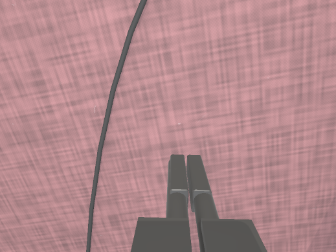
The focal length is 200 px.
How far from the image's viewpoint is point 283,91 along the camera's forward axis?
0.17 metres

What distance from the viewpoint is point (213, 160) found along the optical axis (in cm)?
19.1

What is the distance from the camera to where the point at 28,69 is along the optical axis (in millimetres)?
170

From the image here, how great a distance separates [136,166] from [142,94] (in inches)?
2.70

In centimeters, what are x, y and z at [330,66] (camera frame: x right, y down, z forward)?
(12.9, -4.7, 16.2)

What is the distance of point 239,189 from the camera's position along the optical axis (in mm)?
199

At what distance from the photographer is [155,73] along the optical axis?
0.552 ft

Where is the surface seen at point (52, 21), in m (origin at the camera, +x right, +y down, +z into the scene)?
(-0.088, -0.080, 0.159)

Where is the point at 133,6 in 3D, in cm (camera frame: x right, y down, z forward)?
(-2.5, -8.9, 15.4)

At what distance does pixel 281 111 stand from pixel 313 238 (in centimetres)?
15.2

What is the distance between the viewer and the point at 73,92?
0.574 feet

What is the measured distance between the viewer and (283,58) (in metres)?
0.16

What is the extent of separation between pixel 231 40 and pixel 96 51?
0.10m

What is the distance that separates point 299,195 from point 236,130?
3.79 inches

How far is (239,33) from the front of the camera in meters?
0.16

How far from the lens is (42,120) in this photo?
184 mm
